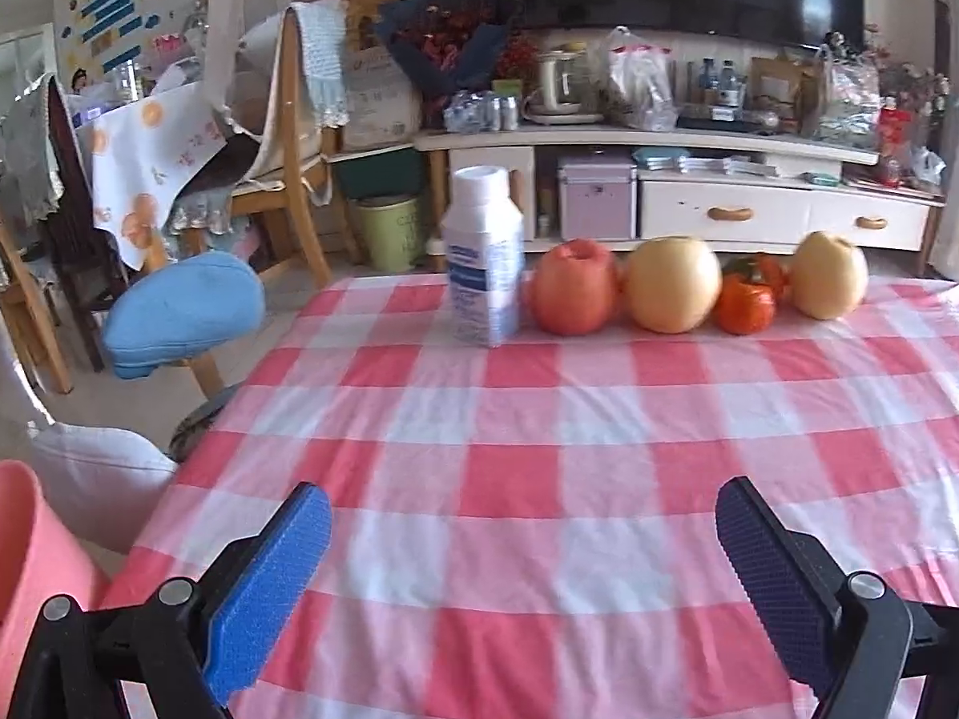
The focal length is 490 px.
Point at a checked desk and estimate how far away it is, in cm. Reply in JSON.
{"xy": [524, 460], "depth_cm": 29.0}
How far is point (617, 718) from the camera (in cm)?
15.9
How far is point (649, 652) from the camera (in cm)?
18.4
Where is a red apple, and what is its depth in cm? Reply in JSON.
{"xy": [574, 289], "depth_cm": 37.1}
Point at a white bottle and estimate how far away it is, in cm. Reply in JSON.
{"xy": [485, 261], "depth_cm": 35.2}
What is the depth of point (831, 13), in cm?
116.3
